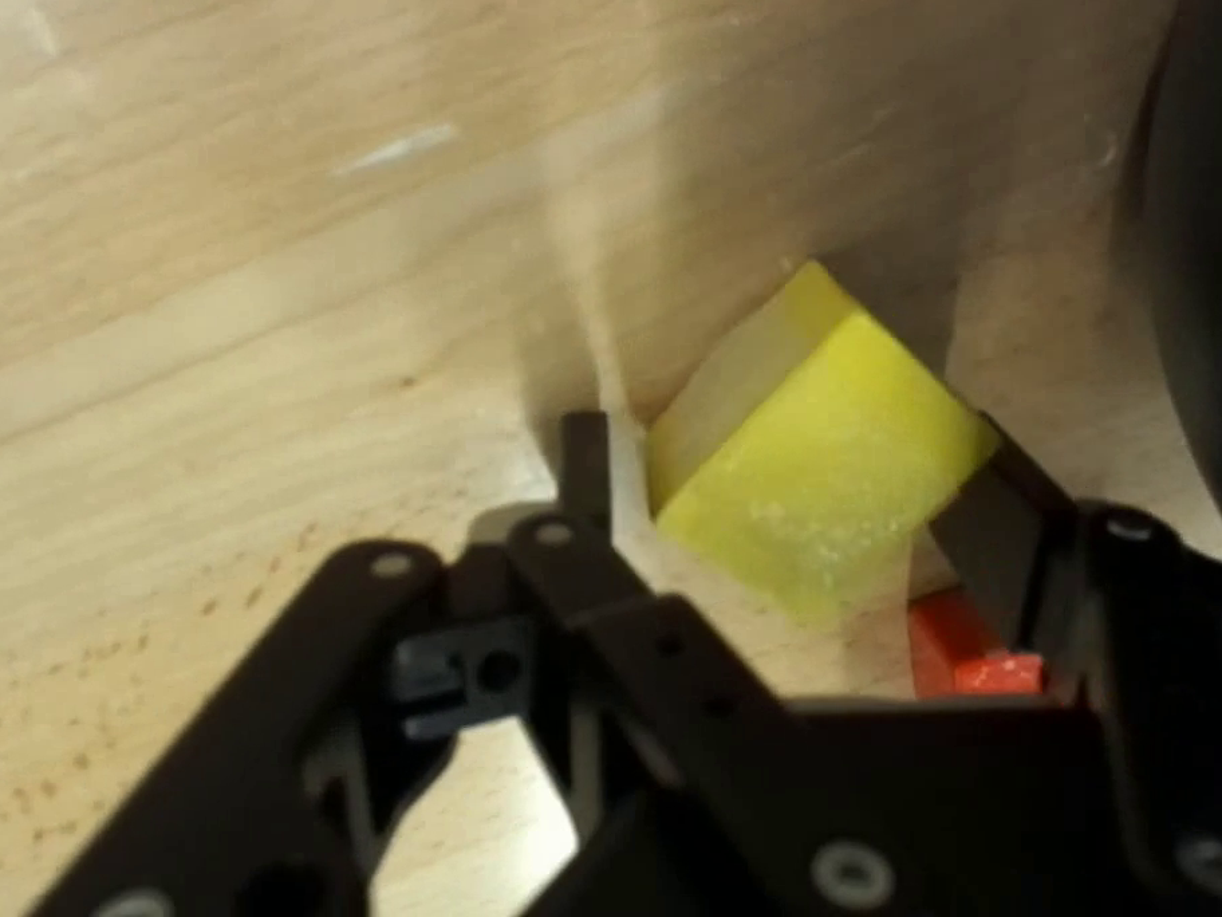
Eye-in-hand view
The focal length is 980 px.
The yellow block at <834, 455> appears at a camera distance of 13.5 centimeters.
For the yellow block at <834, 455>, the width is 4.2 centimeters.
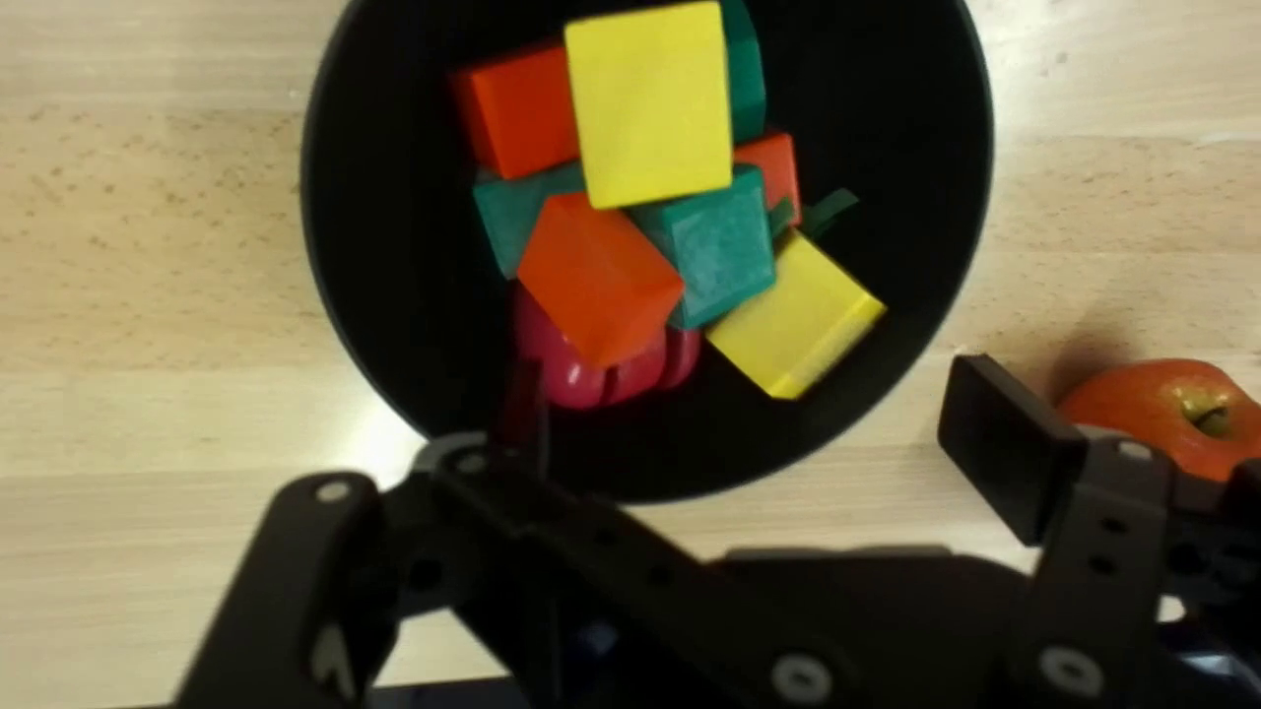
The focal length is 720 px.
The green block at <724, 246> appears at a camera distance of 18.3 centimeters.
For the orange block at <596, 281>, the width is 4.2 centimeters.
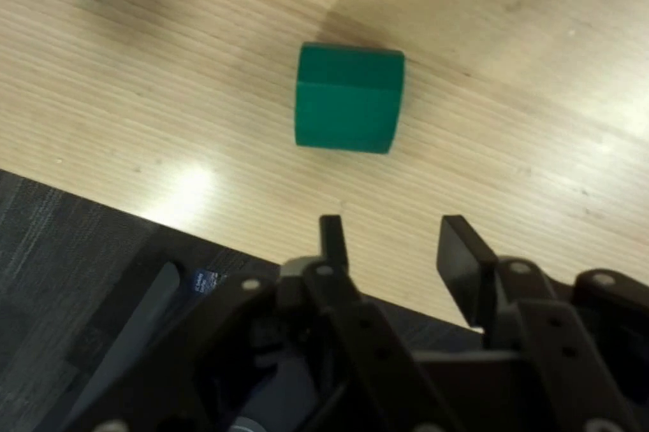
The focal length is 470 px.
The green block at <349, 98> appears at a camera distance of 16.2 centimeters.
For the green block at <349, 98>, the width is 3.7 centimeters.
